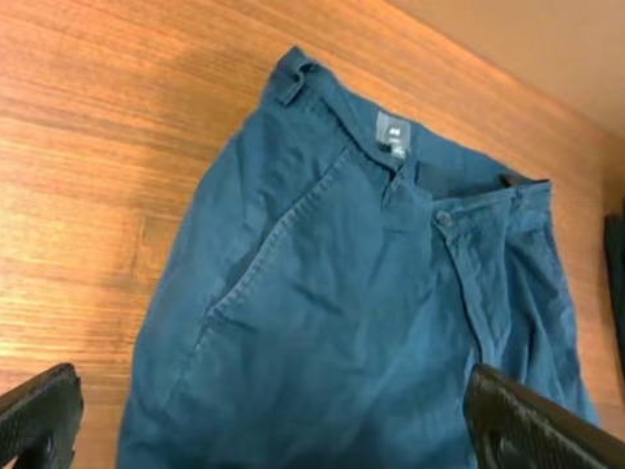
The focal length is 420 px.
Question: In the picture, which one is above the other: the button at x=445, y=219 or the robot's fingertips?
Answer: The button at x=445, y=219.

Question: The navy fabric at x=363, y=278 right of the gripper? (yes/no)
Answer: Yes.

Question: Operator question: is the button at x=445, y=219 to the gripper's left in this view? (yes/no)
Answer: No.

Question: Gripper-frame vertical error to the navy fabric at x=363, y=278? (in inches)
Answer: Down 4.1 in.

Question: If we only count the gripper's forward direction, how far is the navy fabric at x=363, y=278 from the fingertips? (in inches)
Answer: About 8.4 in.

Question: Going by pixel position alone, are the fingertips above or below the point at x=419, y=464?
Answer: Above.

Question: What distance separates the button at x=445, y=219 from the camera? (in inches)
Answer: About 15.4 in.

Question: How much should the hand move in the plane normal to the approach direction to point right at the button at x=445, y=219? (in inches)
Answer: Right 6.2 in, then down 3.4 in.

